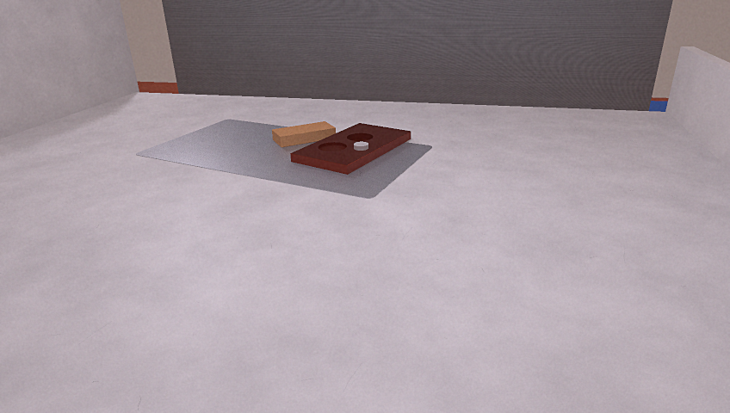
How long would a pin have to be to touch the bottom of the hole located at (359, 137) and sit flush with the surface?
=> 1.0 cm.
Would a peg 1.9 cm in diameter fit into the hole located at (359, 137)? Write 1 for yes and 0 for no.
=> 1
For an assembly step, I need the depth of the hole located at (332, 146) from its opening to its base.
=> 0.5 cm.
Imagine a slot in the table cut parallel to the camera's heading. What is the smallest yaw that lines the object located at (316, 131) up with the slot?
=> 64°.
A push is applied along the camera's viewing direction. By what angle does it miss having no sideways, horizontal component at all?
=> 65°.
